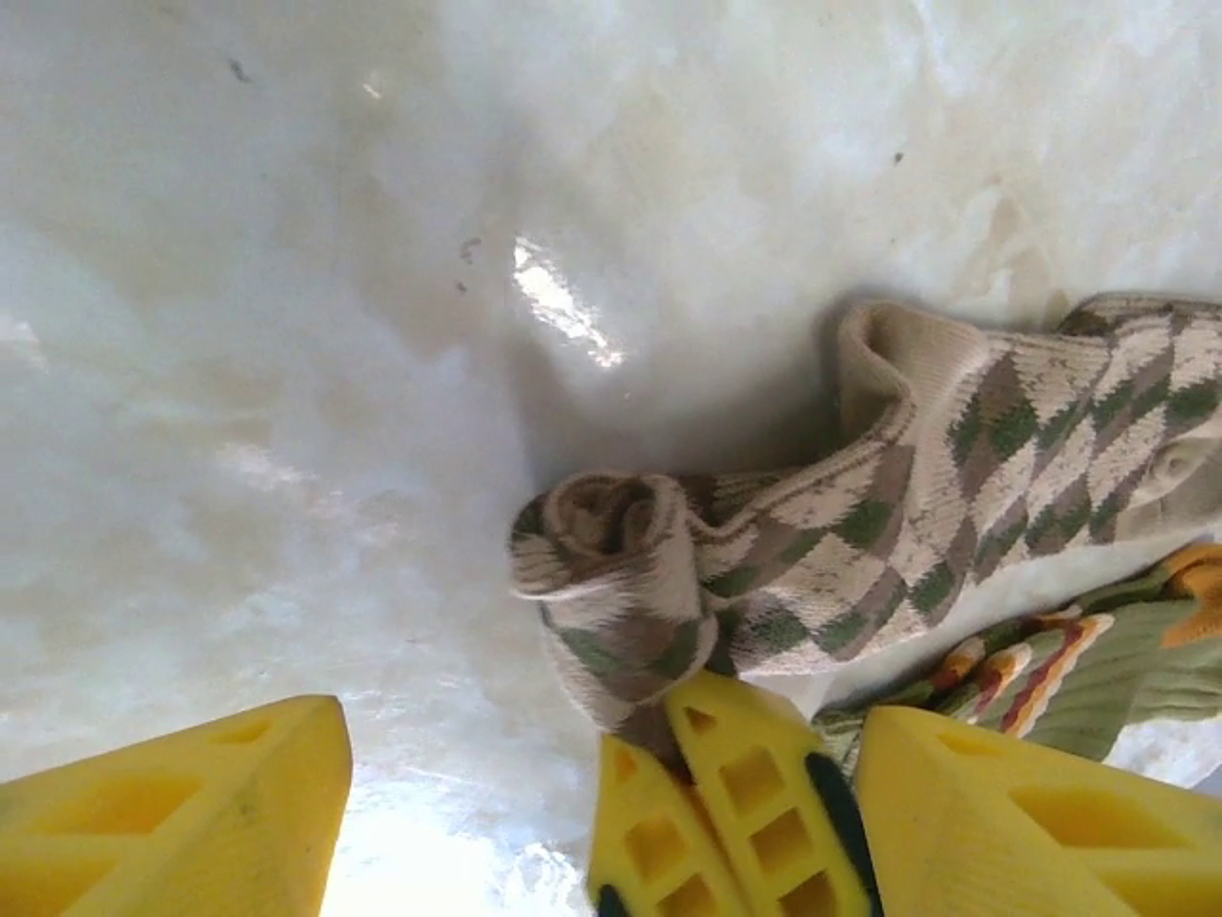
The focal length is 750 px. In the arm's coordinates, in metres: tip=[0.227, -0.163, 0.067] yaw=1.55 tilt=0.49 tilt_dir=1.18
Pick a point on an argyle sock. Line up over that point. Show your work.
Argyle sock: pixel (1003, 449)
Spot straight below the gripper: (466, 492)
Gap right in the picture ≈ 0.120 m
Gap up in the picture ≈ -0.016 m (as if seen from straight overhead; perspective puts the point's pixel above the landing spot)
Picture right, in the arm's axes = (cos(yaw), sin(yaw)) = (cos(1.55), sin(1.55)) = (0.021, 1.000)
Picture up, in the arm's axes = (-sin(yaw), cos(yaw)) = (-1.000, 0.021)
Move = gap right × picture right + gap up × picture up = 0.120 × (0.021, 1.000) + (-0.016) × (-1.000, 0.021) = (0.019, 0.120) m
Target = tip + move = (0.227, -0.163) + (0.019, 0.120) = (0.246, -0.043) m
Distance to move = √(0.019² + 0.120²) = 0.121 m
Already lined up (within 0.02 m)? 0.121 ≥ 0.02, so no
